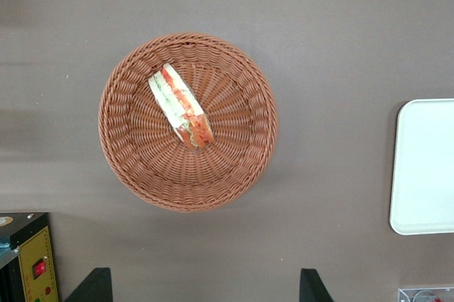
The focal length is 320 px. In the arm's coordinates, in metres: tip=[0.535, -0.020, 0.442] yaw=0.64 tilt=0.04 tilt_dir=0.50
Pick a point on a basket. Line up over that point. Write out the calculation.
Basket: at (177, 178)
Where the gripper would land: (216, 160)
Gap right in the picture ≈ -0.071 m
Gap up in the picture ≈ -0.034 m
Picture right, in the arm's axes = (cos(yaw), sin(yaw)) = (cos(0.64), sin(0.64)) = (0.802, 0.597)
Picture up, in the arm's axes = (-sin(yaw), cos(yaw)) = (-0.597, 0.802)
Move = gap right × picture right + gap up × picture up = -0.071 × (0.802, 0.597) + (-0.034) × (-0.597, 0.802) = (-0.037, -0.070) m
Goal = tip + move = (0.535, -0.020) + (-0.037, -0.070) = (0.498, -0.090) m
Length of the move = √((-0.037)² + (-0.070)²) = 0.079 m
Lined up before moving (within 0.02 m)? 0.079 ≥ 0.02, so no
